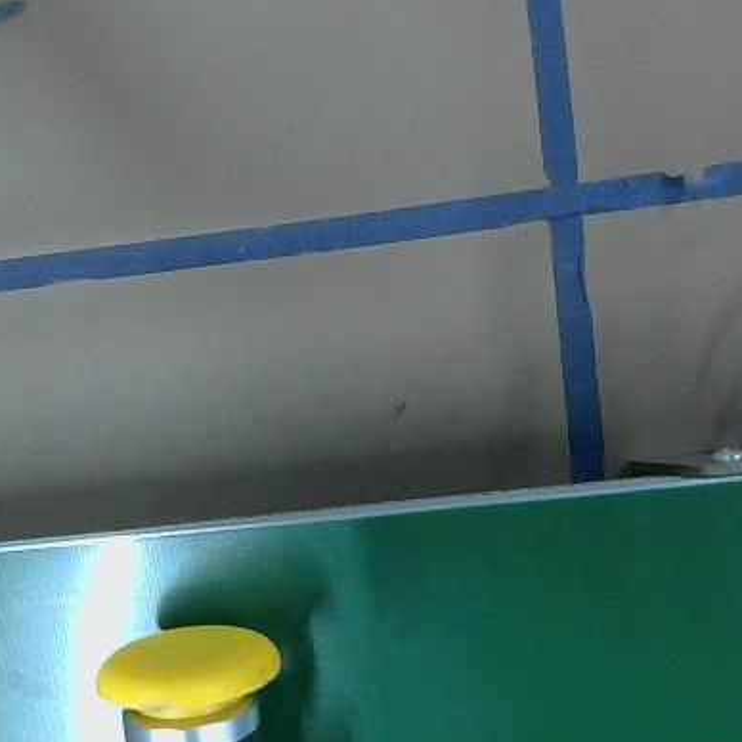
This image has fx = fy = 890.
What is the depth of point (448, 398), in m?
0.277
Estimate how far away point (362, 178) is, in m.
0.278
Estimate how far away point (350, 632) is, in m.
0.211
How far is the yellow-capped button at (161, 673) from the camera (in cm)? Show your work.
Actual size ≈ 4.0 cm
Edges: (98, 677), (277, 668)
Apparent size = √((277 - 98)² + (677 - 668)²) = 179 px
Depth = focal length × actual size / apparent size = 890 × 4.0 / 179 = 19.9 cm
